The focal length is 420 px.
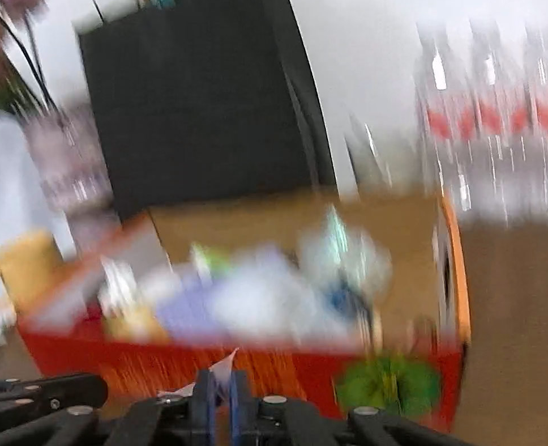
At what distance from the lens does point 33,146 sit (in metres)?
0.50

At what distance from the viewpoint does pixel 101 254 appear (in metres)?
0.41

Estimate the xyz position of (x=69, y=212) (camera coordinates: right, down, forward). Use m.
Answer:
(-0.274, -0.020, 0.523)

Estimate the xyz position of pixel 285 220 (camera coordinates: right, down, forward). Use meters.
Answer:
(0.012, -0.003, 0.428)

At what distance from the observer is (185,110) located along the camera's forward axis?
43.6 cm

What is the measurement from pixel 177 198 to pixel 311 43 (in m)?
0.25

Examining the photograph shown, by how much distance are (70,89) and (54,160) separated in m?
0.17

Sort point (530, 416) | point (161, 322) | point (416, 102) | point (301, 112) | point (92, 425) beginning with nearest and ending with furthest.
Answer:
point (92, 425) < point (530, 416) < point (161, 322) < point (301, 112) < point (416, 102)

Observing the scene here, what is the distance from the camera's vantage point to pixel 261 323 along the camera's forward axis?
0.22m

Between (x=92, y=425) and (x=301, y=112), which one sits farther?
(x=301, y=112)

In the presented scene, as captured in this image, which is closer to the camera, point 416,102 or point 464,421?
point 464,421

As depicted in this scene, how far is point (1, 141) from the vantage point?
2.250 feet

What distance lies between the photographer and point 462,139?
41.4 cm

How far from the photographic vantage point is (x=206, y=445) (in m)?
0.08

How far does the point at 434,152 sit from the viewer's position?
43.2 centimetres

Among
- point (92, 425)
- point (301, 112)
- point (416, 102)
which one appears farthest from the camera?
point (416, 102)

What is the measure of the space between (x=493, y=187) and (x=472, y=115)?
0.09 metres

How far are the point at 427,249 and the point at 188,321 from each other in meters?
0.25

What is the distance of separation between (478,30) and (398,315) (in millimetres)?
315

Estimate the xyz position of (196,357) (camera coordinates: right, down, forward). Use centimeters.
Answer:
(-4.4, 7.7, 23.0)

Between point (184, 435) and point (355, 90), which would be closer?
point (184, 435)

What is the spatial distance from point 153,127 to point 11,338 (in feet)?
0.99

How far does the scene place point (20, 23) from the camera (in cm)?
38.8
